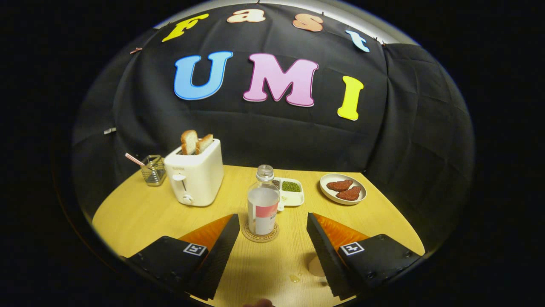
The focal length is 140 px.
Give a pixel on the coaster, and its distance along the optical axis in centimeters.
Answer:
(260, 238), 26.1 centimeters

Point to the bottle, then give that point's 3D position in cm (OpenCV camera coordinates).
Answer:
(263, 200), at (-2.0, 7.6, 21.5)

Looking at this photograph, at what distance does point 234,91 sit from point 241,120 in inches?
6.42

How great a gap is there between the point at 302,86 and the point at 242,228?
70.1cm

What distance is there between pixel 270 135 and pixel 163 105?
600mm

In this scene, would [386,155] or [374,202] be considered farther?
[386,155]

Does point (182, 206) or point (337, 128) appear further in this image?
point (337, 128)

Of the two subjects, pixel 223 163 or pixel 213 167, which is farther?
pixel 223 163

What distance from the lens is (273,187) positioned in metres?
0.223

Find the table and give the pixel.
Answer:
(136,213)

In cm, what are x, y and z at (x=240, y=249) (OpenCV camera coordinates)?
(-7.3, 21.7, 22.6)

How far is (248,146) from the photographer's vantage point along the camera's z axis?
0.671 m

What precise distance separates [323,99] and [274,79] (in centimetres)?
27.7

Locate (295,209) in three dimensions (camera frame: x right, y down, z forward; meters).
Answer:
(0.058, 0.167, 0.380)

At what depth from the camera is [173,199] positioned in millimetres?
324

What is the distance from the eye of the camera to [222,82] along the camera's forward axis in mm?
513

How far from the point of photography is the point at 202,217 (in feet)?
0.965

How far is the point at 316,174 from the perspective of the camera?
59.5cm

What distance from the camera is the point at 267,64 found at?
0.511 metres

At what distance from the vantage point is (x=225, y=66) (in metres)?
0.478
